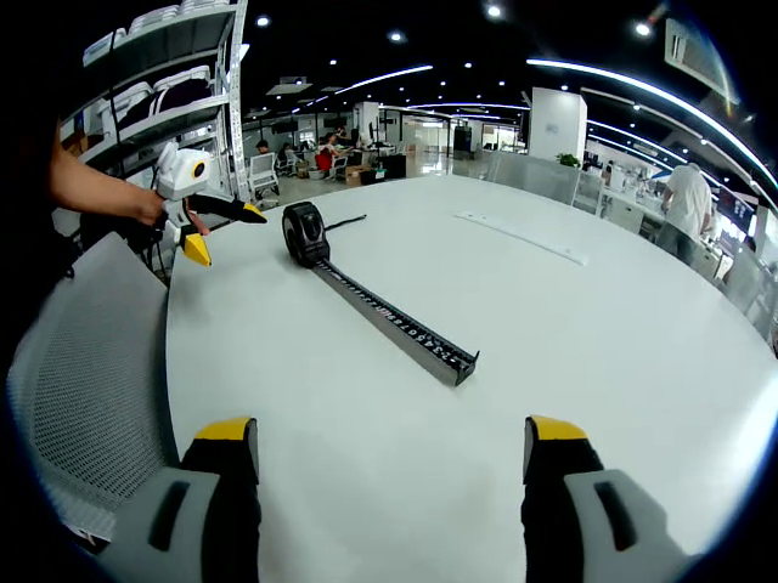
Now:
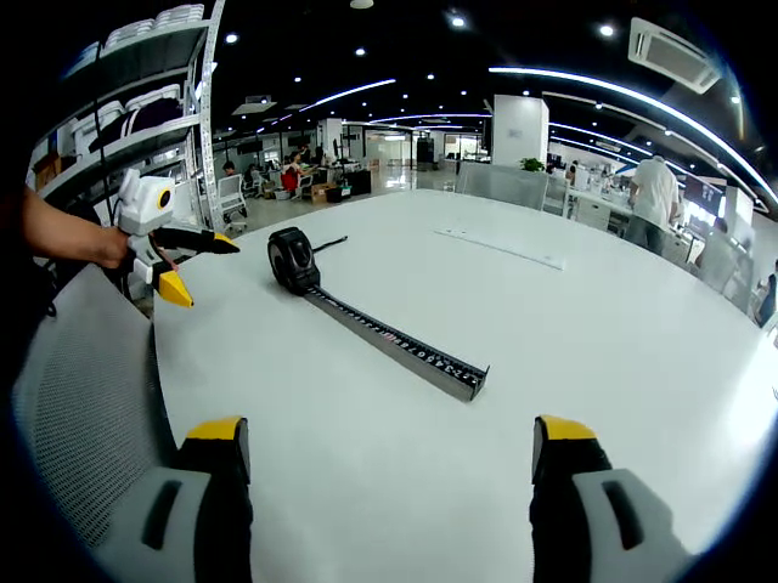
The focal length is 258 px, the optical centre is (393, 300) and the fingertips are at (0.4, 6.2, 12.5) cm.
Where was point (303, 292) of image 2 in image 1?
[311, 264]
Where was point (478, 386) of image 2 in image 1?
[465, 371]
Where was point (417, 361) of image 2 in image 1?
[407, 339]
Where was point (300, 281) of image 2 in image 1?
[309, 254]
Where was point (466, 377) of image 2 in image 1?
[453, 360]
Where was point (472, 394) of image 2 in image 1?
[458, 378]
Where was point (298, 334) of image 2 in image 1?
[299, 304]
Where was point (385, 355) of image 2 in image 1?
[379, 330]
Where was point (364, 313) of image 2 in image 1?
[364, 288]
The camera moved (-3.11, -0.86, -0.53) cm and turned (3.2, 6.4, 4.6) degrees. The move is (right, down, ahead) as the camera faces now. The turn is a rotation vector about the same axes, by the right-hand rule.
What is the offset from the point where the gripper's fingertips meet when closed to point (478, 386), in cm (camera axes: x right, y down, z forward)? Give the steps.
Match in image 1: (465, 371)
Lens distortion: too large to triangulate
Depth ≈ 19.9 cm
Right of the camera ≈ 7.1 cm
Down from the camera ≈ 7.2 cm
Offset = (right, down, depth) - fingertips = (7.1, 7.2, 19.9) - (0.4, 6.2, 12.5) = (6.7, 1.0, 7.4) cm
Is that point where the fingertips would close? no
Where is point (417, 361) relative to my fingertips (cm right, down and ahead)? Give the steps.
Match in image 1: (407, 339)
Lens distortion: small
With the camera's turn undone = (407, 339) rotated by (-3.2, -6.4, -4.6) degrees = (382, 354)
Shift in x = 382 - 417 = -35 px
Pixels from centre = 382 - 393 = -11 px
Depth = (focal length · move right - pixels from centre · move ahead) / shift = (258 · (-3.11) - (-11) · (-0.53)) / (-35) = (-802.38 - 5.83) / (-35) = -808.21 / (-35) = 23.1 cm
Right of the camera = (x - centre x) · depth / focal length = (417 - 393) · 23.1 / 258 = 2.1 cm
Down from the camera = (y - centre y) · depth / focal length = (361 - 300) · 23.1 / 258 = 5.5 cm
Offset = (right, down, depth) - fingertips = (2.1, 5.5, 23.1) - (0.4, 6.2, 12.5) = (1.7, -0.7, 10.6) cm
Is that point where the fingertips would close? no
